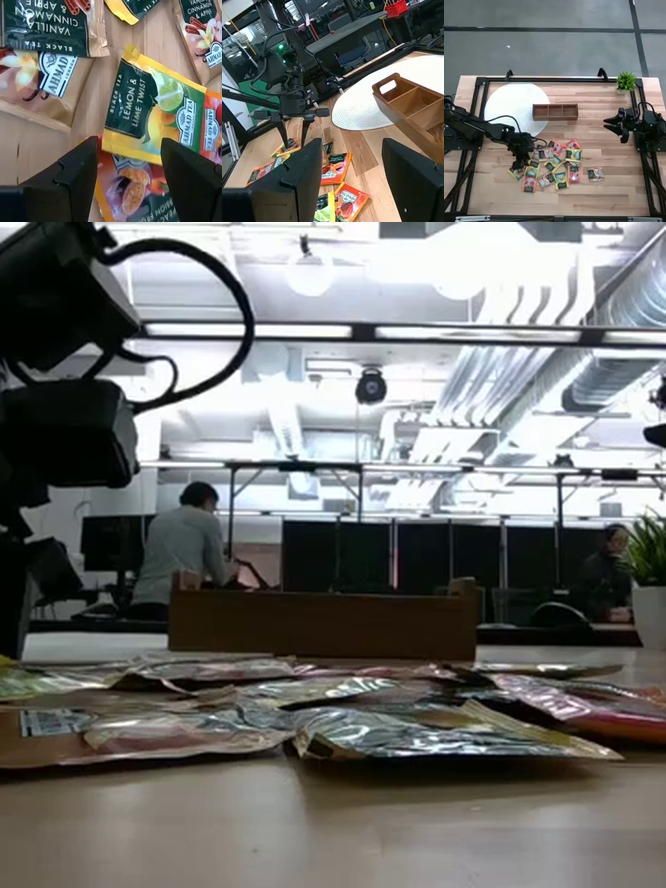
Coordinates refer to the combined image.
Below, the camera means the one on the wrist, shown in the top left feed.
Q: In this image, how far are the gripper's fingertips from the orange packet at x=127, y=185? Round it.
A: Approx. 3 cm
